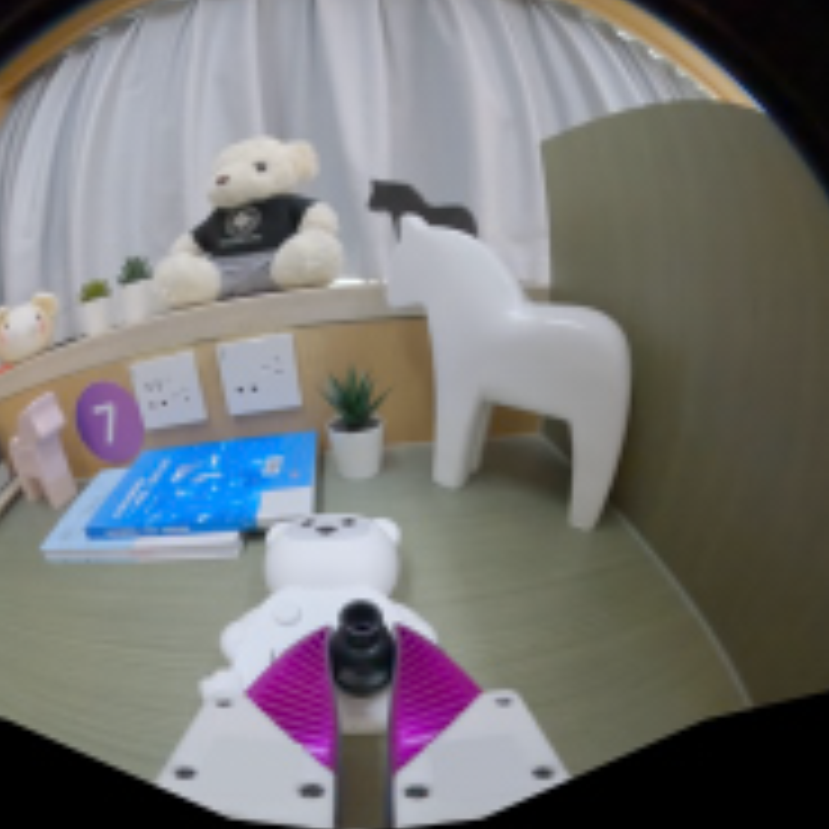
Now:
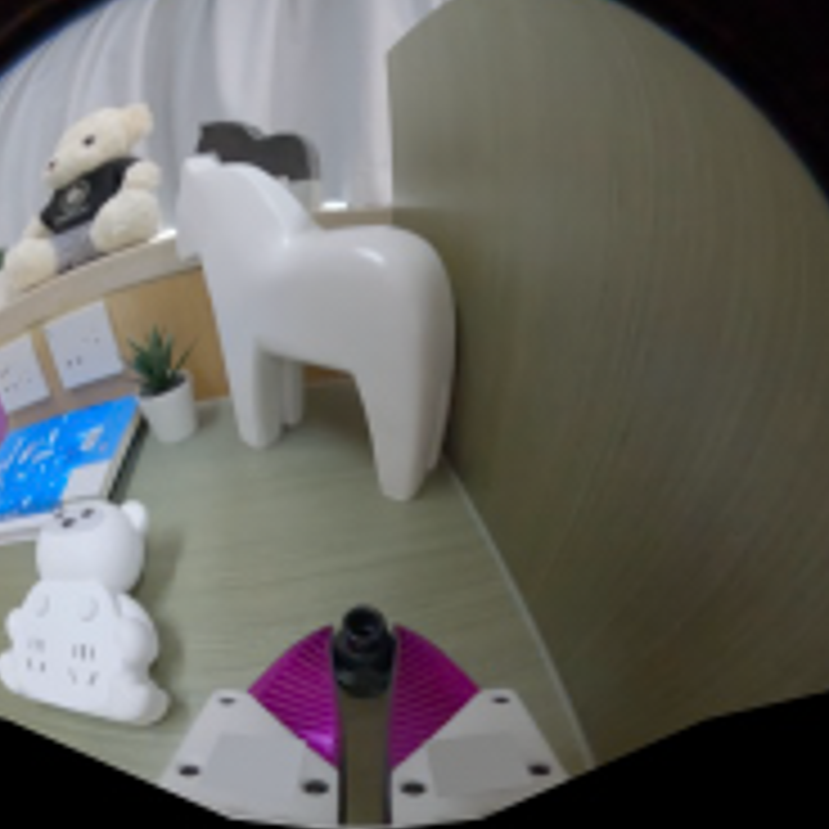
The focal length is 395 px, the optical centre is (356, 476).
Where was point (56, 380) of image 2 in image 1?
[220, 405]
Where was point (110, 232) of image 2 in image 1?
[302, 265]
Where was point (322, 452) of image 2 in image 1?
[508, 494]
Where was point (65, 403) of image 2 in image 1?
[223, 430]
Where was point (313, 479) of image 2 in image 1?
[510, 515]
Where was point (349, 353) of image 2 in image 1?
[567, 406]
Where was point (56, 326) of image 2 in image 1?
[231, 348]
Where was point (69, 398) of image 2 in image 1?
[230, 426]
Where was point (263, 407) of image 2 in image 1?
[465, 451]
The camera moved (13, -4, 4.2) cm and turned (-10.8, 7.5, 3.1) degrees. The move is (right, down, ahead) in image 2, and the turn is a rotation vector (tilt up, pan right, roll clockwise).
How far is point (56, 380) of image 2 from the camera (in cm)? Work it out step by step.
Same point in image 1: (220, 405)
Lens distortion: too large to triangulate
Depth by eye ≈ 35.1 cm
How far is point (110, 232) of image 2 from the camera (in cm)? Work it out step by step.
Same point in image 1: (302, 265)
Lens distortion: too large to triangulate
Depth by eye ≈ 28.2 cm
